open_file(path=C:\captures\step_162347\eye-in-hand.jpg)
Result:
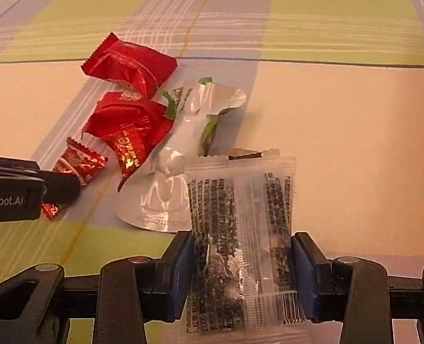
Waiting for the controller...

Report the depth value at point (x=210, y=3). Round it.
approx. 0.42 metres
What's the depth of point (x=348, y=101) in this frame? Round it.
approx. 0.28 metres
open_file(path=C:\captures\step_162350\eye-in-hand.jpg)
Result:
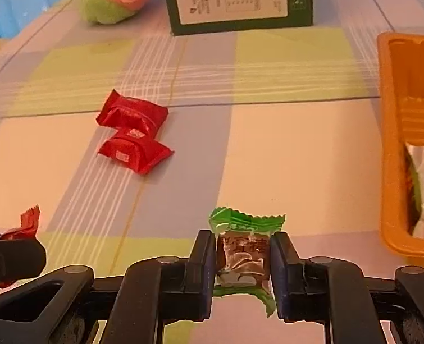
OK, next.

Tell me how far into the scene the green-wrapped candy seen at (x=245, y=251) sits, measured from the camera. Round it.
approx. 0.14 metres
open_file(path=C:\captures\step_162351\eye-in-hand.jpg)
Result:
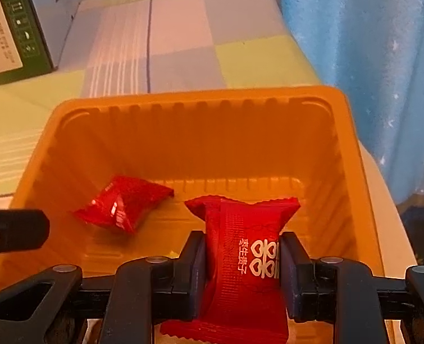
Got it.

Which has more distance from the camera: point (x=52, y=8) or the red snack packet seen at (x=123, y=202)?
point (x=52, y=8)
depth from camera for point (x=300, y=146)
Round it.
approx. 0.30 metres
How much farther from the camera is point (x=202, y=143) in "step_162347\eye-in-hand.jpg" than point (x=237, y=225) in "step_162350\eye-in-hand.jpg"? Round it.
0.10 metres
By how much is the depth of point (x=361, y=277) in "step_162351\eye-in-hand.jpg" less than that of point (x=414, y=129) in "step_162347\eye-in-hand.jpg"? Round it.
0.17 metres
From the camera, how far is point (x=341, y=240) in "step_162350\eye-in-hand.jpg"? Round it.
approx. 0.30 metres
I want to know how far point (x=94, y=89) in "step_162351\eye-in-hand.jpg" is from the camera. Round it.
approx. 0.42 metres
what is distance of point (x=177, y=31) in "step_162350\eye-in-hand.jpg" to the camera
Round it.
approx. 0.58 metres
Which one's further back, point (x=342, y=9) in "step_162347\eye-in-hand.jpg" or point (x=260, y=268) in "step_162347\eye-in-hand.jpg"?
point (x=342, y=9) in "step_162347\eye-in-hand.jpg"
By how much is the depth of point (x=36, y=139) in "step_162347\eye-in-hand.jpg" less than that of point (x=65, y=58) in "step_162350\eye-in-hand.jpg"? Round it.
0.27 metres
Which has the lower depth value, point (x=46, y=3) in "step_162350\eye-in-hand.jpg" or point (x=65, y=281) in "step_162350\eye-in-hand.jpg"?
point (x=65, y=281) in "step_162350\eye-in-hand.jpg"
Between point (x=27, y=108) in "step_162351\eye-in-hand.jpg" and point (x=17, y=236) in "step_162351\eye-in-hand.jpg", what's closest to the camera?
point (x=17, y=236) in "step_162351\eye-in-hand.jpg"
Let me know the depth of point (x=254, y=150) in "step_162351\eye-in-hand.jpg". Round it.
approx. 0.31 metres
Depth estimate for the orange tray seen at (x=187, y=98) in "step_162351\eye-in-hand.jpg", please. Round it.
approx. 0.29 metres
